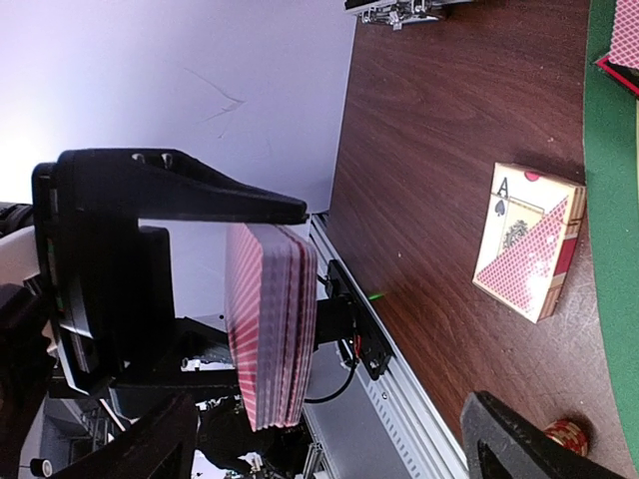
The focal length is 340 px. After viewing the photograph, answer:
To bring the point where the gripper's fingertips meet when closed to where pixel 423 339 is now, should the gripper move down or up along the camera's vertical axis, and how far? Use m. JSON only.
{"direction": "down", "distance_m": 0.054}

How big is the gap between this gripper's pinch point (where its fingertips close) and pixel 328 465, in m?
0.778

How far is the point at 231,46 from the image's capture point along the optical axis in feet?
1.370

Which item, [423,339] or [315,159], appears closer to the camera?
[423,339]

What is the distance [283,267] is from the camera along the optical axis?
0.084 m

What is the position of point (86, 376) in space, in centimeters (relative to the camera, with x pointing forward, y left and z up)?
(11.6, 10.6, -6.2)

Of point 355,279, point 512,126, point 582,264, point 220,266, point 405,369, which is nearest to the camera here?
point 582,264

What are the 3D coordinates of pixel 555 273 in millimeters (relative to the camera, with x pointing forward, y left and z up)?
(172, -140, -22)

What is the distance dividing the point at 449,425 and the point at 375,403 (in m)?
0.161

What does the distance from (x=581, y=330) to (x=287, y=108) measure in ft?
1.556

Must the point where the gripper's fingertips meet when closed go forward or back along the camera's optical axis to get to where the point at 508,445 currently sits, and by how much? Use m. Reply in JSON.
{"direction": "back", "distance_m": 0.025}

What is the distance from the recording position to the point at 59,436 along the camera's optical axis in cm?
274.3

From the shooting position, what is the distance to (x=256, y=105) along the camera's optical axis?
18.92 inches

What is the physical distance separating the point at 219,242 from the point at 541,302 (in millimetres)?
533

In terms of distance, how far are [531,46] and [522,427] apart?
0.751ft

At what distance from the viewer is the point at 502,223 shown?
0.206m

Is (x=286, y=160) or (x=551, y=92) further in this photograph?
(x=286, y=160)

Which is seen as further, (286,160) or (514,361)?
(286,160)

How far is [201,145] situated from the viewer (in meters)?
0.488

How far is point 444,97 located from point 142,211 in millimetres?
267

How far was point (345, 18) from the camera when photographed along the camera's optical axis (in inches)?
17.08

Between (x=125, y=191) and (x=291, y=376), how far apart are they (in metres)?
0.078

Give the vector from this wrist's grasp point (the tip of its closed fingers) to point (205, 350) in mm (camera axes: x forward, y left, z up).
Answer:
(64, 61, -2)

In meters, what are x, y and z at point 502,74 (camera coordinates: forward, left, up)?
(0.207, -0.132, 0.120)

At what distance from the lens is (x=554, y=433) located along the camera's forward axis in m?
0.160

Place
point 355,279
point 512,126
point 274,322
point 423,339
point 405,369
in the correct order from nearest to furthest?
point 274,322 < point 512,126 < point 423,339 < point 405,369 < point 355,279

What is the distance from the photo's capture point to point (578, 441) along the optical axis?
15.0 cm
